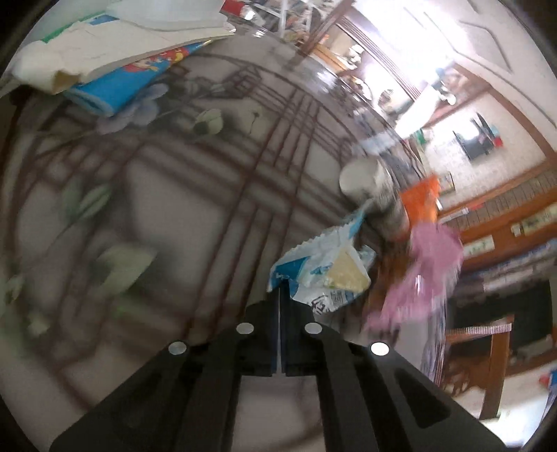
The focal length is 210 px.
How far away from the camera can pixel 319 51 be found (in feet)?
4.24

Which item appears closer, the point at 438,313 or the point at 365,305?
the point at 365,305

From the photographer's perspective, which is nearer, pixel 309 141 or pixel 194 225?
pixel 194 225

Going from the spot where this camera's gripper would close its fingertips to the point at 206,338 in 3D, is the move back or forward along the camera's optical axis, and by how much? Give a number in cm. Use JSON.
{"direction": "back", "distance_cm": 2.1}

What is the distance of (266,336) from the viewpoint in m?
0.08

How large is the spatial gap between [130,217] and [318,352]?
12.2 centimetres

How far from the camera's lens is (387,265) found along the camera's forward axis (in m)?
0.23

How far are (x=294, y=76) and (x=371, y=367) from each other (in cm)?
37.7

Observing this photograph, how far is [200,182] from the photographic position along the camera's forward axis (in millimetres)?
140

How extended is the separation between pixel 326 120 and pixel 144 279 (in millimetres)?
292

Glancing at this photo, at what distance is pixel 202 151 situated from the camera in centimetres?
14.8

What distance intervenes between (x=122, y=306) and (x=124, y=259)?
1.06 inches

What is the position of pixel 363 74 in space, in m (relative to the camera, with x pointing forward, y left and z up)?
(0.423, -0.229, 0.429)

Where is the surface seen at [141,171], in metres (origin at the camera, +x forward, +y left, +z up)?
(0.118, 0.091, 0.042)

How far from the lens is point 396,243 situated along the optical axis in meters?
0.24

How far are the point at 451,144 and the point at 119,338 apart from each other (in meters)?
3.71

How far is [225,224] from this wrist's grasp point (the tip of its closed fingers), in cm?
5.5

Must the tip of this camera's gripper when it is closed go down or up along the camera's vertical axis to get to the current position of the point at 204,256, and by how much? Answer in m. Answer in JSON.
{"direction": "up", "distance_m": 0.021}

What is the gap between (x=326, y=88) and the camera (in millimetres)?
332

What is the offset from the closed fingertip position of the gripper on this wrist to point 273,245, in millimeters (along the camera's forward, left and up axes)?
(26, 3, 26)

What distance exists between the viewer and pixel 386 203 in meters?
0.20

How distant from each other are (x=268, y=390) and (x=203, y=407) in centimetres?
9.8

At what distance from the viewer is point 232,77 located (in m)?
0.20

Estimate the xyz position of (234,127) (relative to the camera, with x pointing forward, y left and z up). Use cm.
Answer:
(17.3, 4.0, 9.6)

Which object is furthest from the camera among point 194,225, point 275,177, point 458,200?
point 458,200

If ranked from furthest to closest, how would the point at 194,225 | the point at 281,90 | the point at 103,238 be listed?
the point at 281,90 → the point at 194,225 → the point at 103,238

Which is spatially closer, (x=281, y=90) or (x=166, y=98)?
(x=166, y=98)
